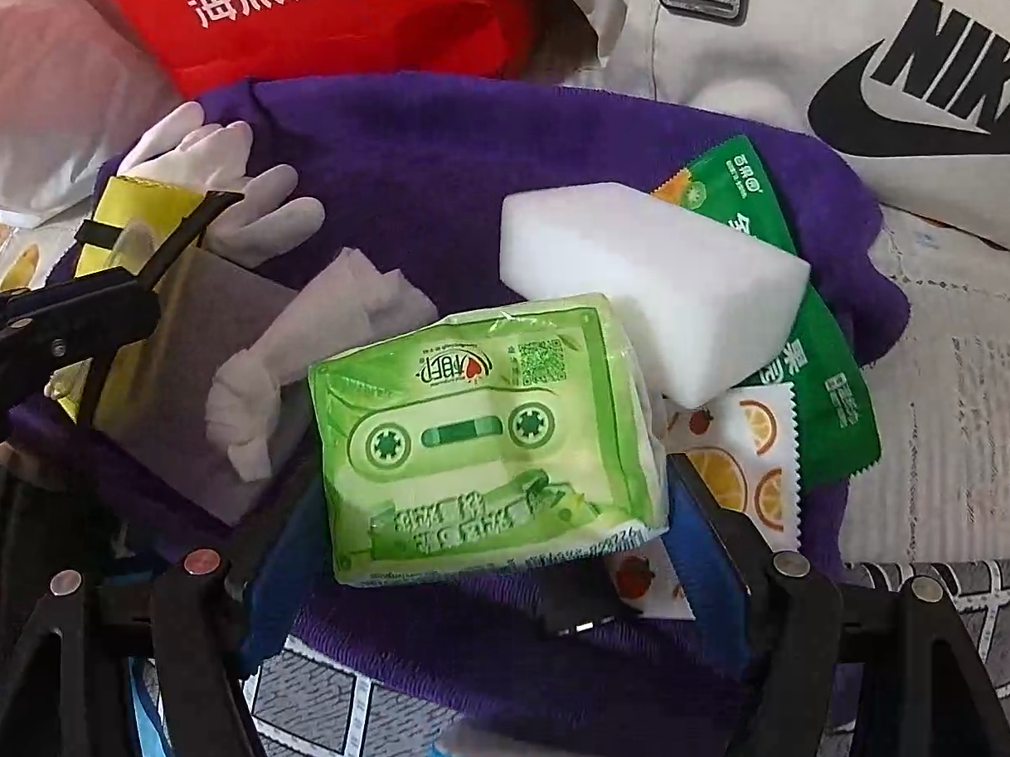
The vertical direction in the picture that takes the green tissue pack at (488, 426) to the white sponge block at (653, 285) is up.
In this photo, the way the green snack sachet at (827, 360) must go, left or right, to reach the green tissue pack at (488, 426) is left.
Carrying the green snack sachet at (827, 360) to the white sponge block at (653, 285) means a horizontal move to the left in the frame.
